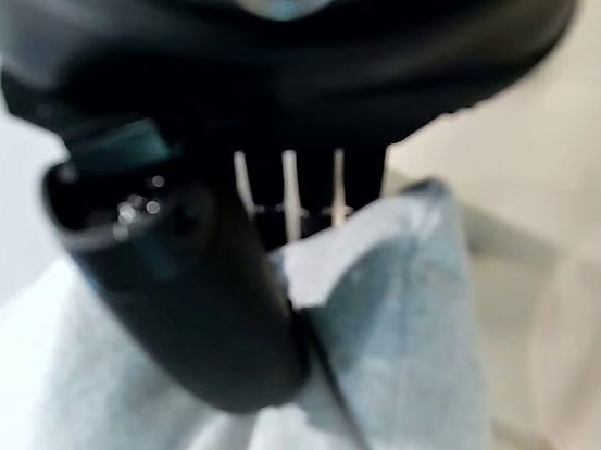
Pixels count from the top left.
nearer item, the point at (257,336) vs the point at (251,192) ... the point at (257,336)
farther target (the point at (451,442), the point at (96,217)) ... the point at (451,442)
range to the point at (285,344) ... 0.07 m
